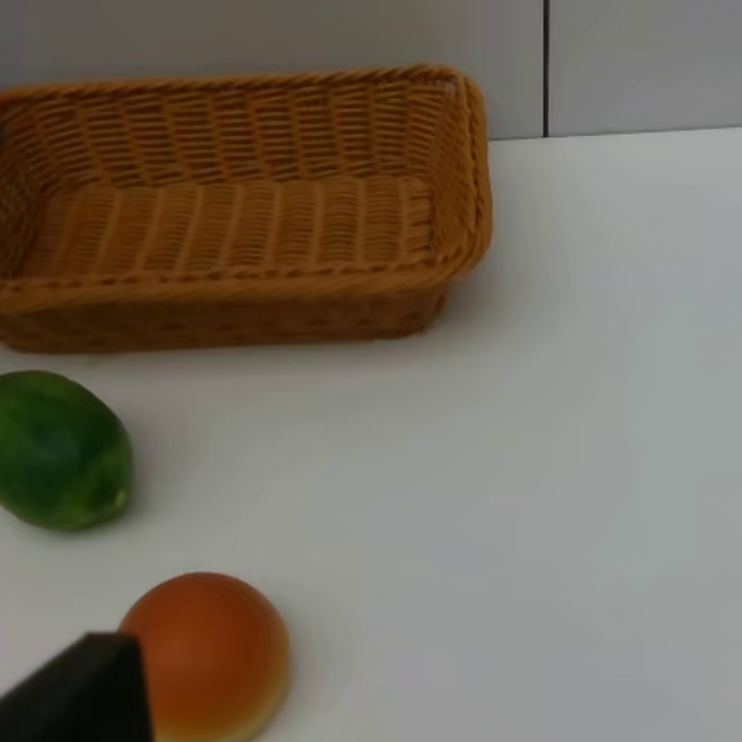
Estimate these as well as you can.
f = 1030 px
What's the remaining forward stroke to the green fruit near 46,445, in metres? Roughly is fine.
Around 0.31 metres to go.
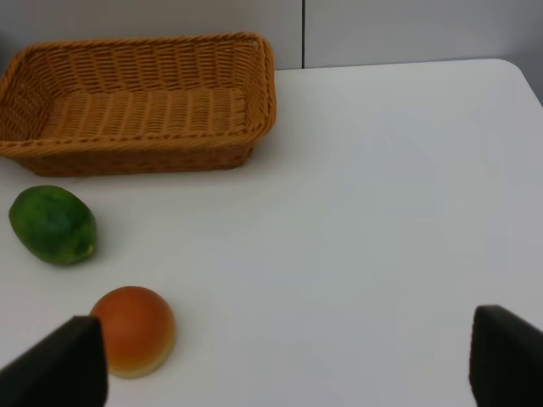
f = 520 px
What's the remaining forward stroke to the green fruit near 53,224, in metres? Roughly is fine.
Around 0.30 metres to go.
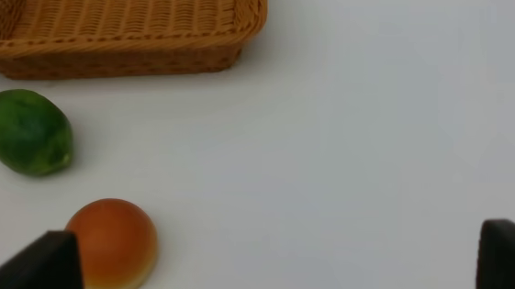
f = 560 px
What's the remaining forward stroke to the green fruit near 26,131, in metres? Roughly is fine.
Around 0.30 metres to go.
